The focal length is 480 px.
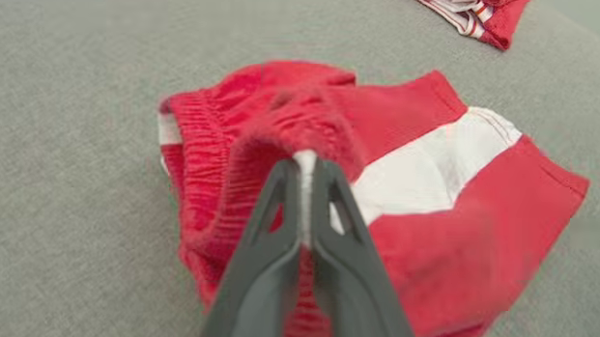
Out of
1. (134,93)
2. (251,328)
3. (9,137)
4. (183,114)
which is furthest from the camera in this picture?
(134,93)

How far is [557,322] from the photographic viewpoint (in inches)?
11.09

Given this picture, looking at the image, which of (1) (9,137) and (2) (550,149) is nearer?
(1) (9,137)

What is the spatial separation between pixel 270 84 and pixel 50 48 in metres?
0.164

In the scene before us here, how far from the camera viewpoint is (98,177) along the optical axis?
247 millimetres

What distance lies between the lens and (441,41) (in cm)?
42.1

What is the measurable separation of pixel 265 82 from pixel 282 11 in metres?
0.171

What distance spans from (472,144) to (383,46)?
0.389ft

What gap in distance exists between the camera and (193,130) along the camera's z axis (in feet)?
0.670

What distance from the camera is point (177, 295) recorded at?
219 millimetres

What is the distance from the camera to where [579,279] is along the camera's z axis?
0.306 metres

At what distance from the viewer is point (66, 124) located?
0.863 ft

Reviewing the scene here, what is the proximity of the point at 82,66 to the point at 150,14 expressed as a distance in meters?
0.078

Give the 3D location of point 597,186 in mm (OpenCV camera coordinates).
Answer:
(229, 14, 364)

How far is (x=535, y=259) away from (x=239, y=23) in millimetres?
263

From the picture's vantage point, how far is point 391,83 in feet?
1.177

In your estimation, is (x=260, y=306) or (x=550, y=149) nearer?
(x=260, y=306)

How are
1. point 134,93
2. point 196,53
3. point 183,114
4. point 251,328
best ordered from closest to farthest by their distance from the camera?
point 251,328 → point 183,114 → point 134,93 → point 196,53

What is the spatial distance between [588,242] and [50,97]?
14.34 inches

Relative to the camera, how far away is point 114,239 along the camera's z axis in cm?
22.7

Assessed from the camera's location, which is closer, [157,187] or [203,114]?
[203,114]

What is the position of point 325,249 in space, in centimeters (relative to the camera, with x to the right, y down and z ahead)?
(0.4, 1.3, 7.9)

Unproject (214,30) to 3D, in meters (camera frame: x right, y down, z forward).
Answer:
(-0.065, -0.105, 0.351)
